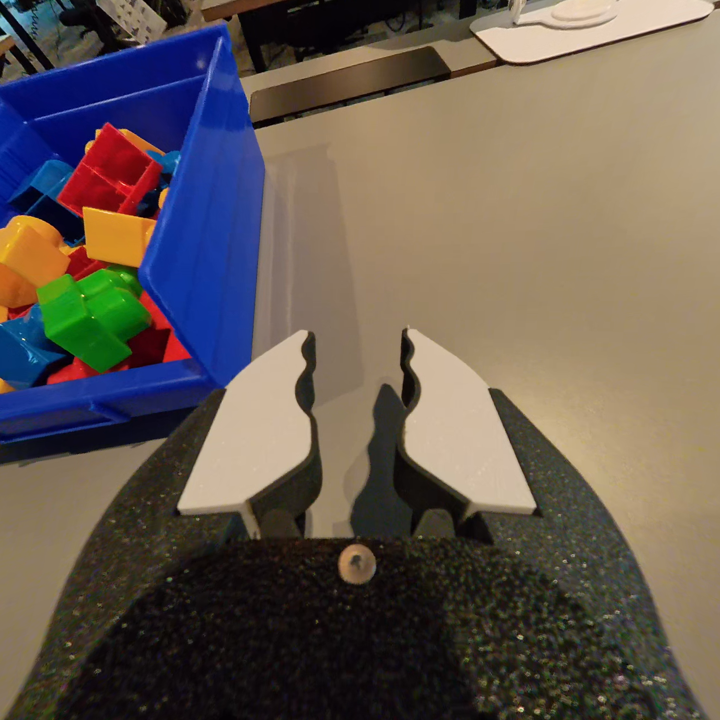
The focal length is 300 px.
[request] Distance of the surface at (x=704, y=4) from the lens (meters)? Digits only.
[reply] 0.333
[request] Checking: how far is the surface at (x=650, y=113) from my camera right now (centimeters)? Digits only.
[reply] 26.4
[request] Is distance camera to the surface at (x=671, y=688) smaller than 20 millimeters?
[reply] No.
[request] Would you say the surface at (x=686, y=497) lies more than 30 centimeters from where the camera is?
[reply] No.
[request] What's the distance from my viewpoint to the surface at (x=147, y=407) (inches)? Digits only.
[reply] 6.2
